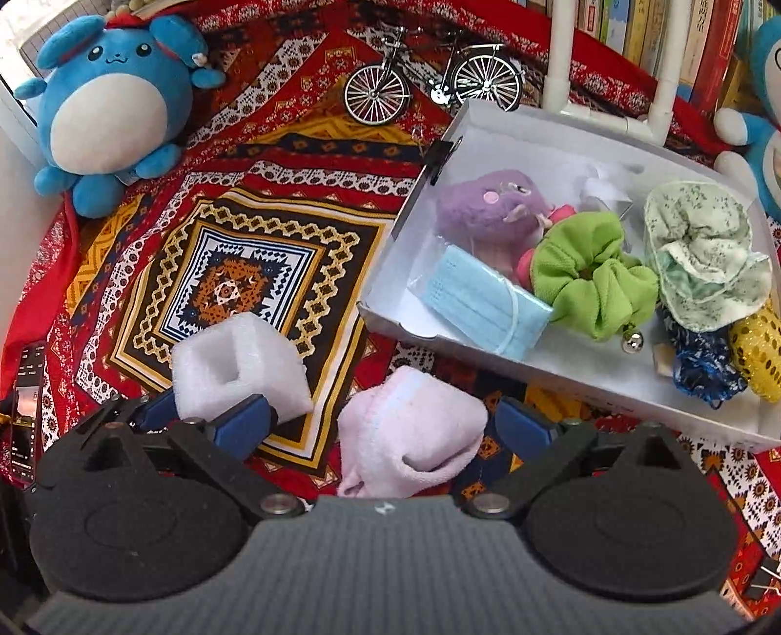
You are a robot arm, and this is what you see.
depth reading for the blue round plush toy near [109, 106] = 25.1 cm.
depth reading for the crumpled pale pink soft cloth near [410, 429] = 15.2 cm.
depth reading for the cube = 17.8 cm.
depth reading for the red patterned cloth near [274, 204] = 29.1 cm.
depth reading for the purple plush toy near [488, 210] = 19.6 cm.
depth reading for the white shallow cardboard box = 28.6 cm.
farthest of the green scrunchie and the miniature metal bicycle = The miniature metal bicycle.
